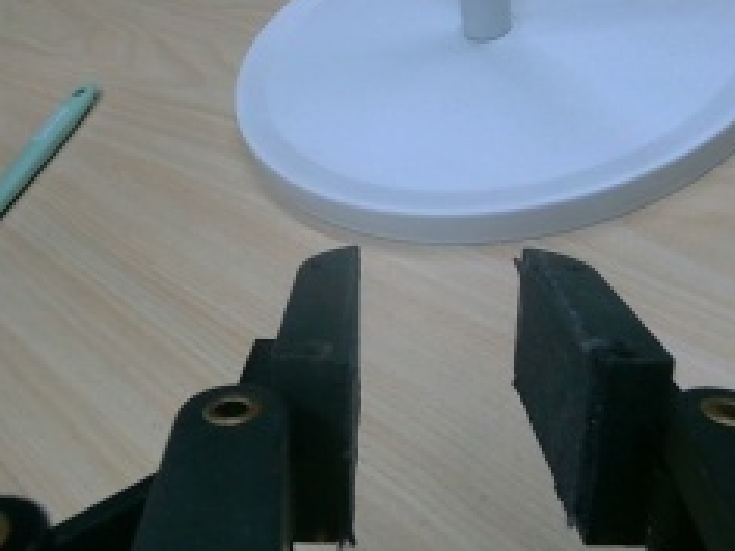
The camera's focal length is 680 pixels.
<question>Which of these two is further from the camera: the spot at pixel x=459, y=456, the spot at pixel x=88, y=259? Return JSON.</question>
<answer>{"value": "spot at pixel x=88, y=259"}</answer>
